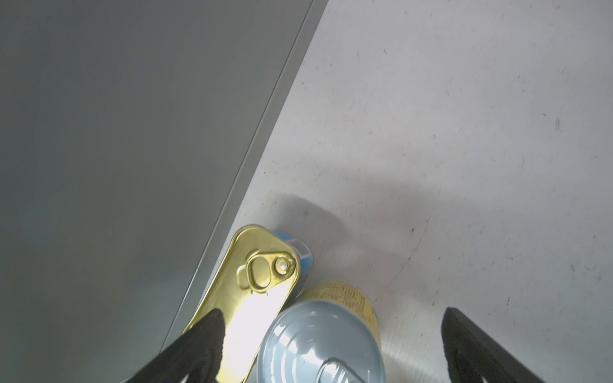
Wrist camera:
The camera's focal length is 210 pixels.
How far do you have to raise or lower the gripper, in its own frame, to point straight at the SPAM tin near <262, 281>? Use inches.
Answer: down by 0.9
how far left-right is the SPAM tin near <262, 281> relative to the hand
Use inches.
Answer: left by 1.8
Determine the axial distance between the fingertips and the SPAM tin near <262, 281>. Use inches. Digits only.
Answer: 1.8
